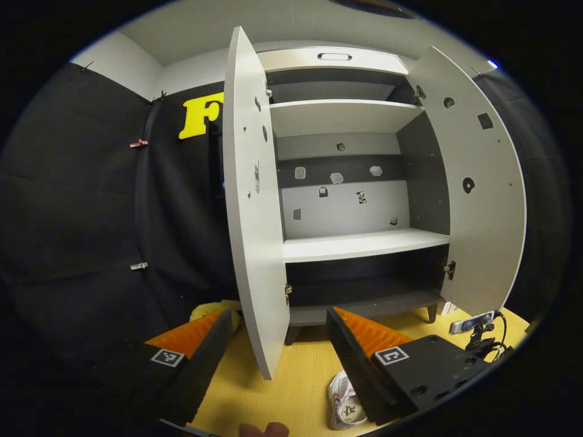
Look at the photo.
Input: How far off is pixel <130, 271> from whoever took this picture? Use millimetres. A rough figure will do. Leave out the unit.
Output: 642
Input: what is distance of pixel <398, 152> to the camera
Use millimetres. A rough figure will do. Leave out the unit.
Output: 656
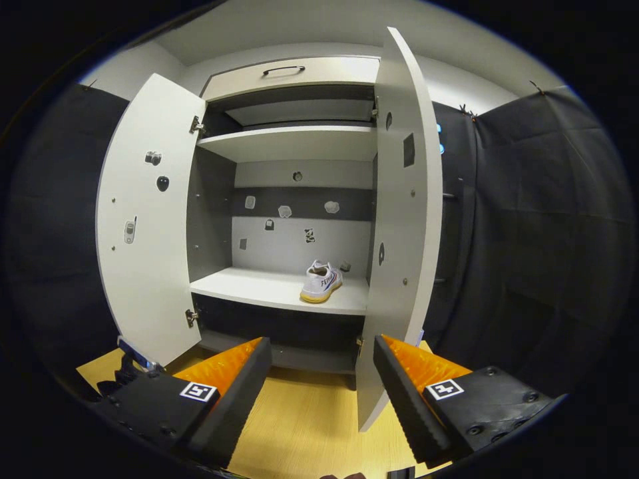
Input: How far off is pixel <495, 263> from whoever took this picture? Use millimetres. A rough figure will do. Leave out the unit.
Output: 727
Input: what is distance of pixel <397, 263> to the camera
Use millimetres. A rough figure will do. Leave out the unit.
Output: 243
